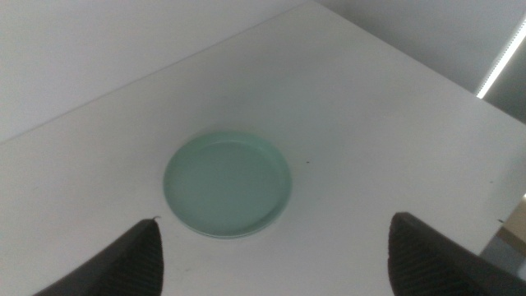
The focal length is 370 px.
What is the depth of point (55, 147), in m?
0.60
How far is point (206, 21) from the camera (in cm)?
72.3
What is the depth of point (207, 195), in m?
0.54
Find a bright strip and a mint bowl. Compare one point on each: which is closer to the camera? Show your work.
Bright strip: pixel (501, 61), depth ≈ 75.1 cm
Mint bowl: pixel (228, 185), depth ≈ 55.3 cm
Compare the depths: 55.3 < 75.1
Answer: mint bowl
